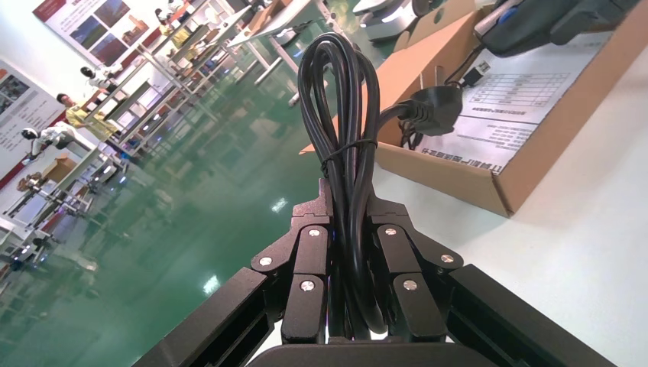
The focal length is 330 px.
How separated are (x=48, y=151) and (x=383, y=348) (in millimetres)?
7105

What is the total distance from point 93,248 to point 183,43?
11.056 feet

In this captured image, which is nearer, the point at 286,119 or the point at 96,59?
the point at 286,119

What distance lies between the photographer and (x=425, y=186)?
1.130ft

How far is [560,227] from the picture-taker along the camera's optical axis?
0.234 metres

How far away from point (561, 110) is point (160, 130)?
21.657ft

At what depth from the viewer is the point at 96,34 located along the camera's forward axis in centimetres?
553.8

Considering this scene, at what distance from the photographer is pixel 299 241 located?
0.385 ft

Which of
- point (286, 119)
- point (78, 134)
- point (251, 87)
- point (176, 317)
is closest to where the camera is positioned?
point (176, 317)

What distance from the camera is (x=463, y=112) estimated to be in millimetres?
382

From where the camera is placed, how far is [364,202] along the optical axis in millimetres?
139

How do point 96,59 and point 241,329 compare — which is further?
point 96,59

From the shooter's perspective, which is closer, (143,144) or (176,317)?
(176,317)

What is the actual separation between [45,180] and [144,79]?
7.311 ft

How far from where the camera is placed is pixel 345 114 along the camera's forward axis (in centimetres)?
14.3

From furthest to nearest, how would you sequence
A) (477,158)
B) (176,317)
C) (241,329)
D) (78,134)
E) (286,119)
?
(78,134), (286,119), (176,317), (477,158), (241,329)

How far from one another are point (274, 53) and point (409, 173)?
438.8 cm

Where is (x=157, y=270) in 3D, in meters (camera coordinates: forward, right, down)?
(2.558, -1.297, 0.638)

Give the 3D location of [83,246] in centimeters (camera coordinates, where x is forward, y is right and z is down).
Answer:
(424.4, -310.4, 75.7)

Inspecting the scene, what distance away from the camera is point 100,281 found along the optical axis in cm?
311.0

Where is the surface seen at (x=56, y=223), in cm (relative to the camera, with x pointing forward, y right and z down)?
(560.7, -457.3, 61.0)

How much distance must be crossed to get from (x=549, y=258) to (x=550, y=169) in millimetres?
79

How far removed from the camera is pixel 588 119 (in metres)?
0.273
